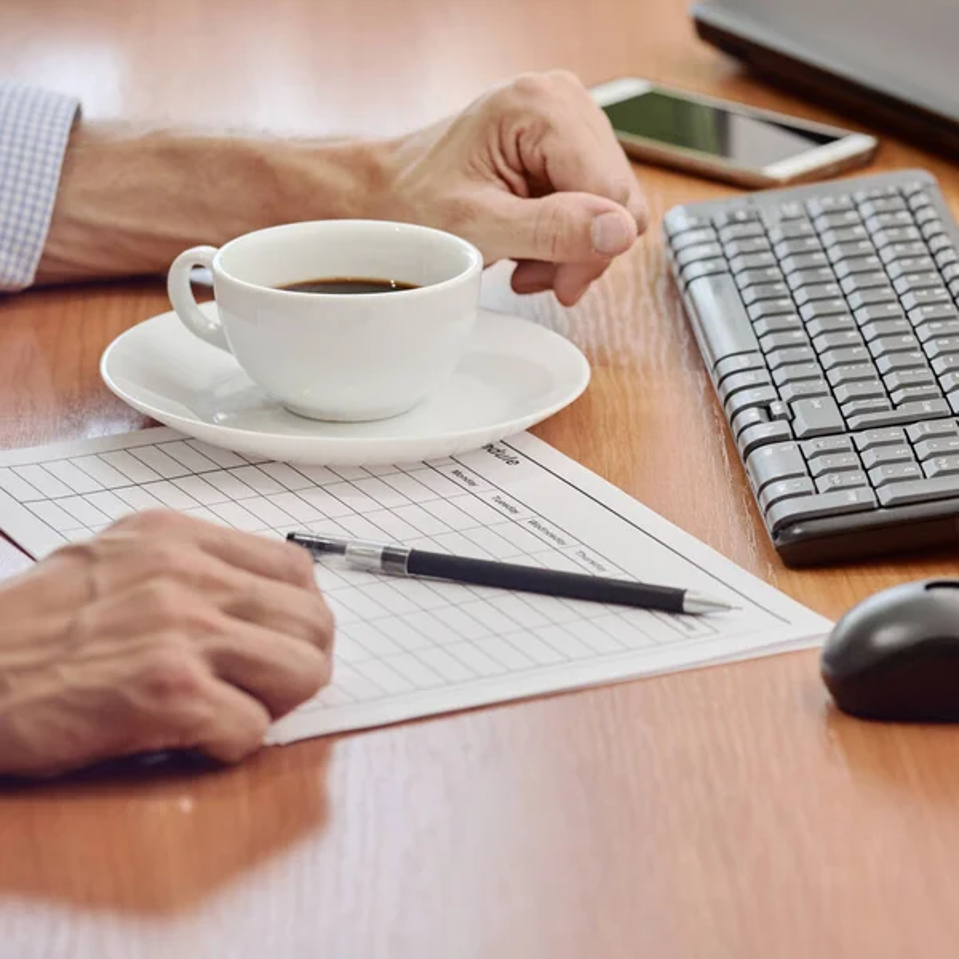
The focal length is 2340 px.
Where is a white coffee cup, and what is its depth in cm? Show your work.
Location: (338, 326)
Edges: (171, 301), (472, 320)
Apparent size = √((472 - 171)² + (320 - 301)²) = 302 px
Physical size ≈ 9.7 cm
Depth = focal length × physical size / apparent size = 2340 × 9.7 / 302 = 75.2 cm
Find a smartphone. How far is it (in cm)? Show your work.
Location: (726, 135)
Edges: (595, 99), (867, 160)
Apparent size = √((867 - 595)² + (160 - 99)²) = 279 px
Physical size ≈ 12.4 cm
Depth = focal length × physical size / apparent size = 2340 × 12.4 / 279 = 104.0 cm
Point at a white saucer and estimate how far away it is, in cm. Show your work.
Location: (432, 429)
Edges: (106, 381), (576, 395)
Apparent size = √((576 - 106)² + (395 - 381)²) = 470 px
Physical size ≈ 15.7 cm
Depth = focal length × physical size / apparent size = 2340 × 15.7 / 470 = 78.2 cm
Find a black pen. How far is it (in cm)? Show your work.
Location: (504, 574)
Edges: (286, 536), (731, 606)
Apparent size = √((731 - 286)² + (606 - 536)²) = 450 px
Physical size ≈ 12.9 cm
Depth = focal length × physical size / apparent size = 2340 × 12.9 / 450 = 67.1 cm
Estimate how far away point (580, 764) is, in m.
0.608
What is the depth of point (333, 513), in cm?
71.5
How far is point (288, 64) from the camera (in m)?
1.206
